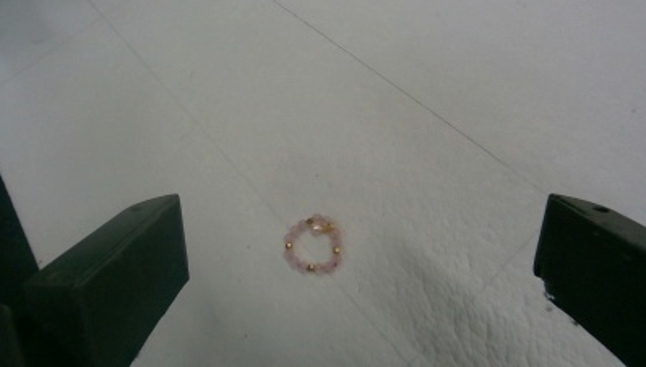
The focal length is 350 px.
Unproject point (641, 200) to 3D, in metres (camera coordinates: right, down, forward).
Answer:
(0.131, 0.007, 0.142)

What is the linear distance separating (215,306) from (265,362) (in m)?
0.034

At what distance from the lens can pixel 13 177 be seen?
0.694ft

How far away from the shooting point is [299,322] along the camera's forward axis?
148 millimetres

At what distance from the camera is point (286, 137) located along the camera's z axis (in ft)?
0.616

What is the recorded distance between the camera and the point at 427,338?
136 millimetres

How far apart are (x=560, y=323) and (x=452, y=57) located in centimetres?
13.6

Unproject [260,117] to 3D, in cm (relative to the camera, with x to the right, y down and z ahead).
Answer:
(-3.5, -3.6, 19.7)

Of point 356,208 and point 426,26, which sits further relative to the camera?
point 426,26

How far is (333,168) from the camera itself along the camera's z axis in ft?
0.574

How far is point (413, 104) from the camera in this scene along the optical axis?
181mm

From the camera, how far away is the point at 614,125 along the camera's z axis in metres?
0.157

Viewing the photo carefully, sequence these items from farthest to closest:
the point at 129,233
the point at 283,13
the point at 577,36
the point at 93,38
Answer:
the point at 93,38 > the point at 283,13 > the point at 577,36 > the point at 129,233

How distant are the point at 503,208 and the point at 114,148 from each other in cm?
21.0

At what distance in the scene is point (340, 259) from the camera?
156 mm

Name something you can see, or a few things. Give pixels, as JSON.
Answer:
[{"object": "bead ring", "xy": [312, 244]}]

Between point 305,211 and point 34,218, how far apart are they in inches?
6.09

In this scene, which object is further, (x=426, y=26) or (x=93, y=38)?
(x=93, y=38)
